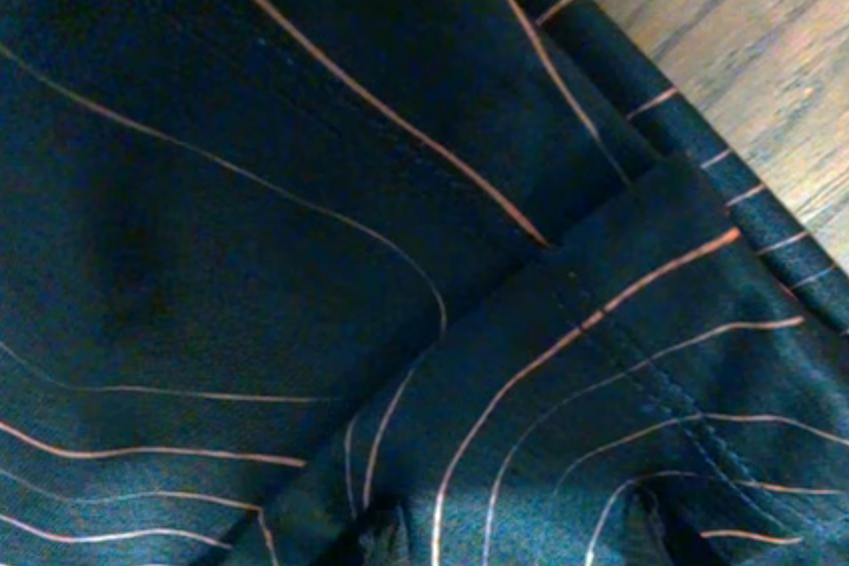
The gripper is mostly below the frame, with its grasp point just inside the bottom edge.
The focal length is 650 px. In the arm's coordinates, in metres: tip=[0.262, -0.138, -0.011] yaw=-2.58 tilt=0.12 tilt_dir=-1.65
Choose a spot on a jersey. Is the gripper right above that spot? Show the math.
Jersey: pixel (538, 411)
Where the gripper would land: (507, 519)
Gap right in the image ≈ 0.004 m
Gap up in the image ≈ 0.020 m
Image right, in the arm's axes = (cos(yaw), sin(yaw)) = (cos(-2.58), sin(-2.58)) = (-0.846, -0.533)
Image up, in the arm's axes = (-sin(yaw), cos(yaw)) = (0.533, -0.846)
Move = gap right × image right + gap up × image up = 0.004 × (-0.846, -0.533) + 0.020 × (0.533, -0.846) = (0.007, -0.019) m
Goal = tip + move = (0.262, -0.138) + (0.007, -0.019) = (0.269, -0.157) m
Distance to move = √(0.007² + (-0.019)²) = 0.02025 m
Lined up (within 0.02 m)? 0.02025 ≥ 0.02, so no
